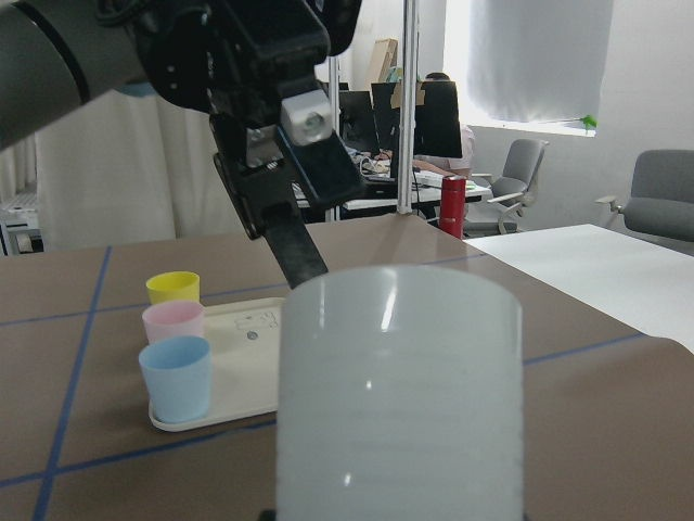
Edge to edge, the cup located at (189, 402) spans 2.7 inches.
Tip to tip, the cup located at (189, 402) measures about 3.8 inches.
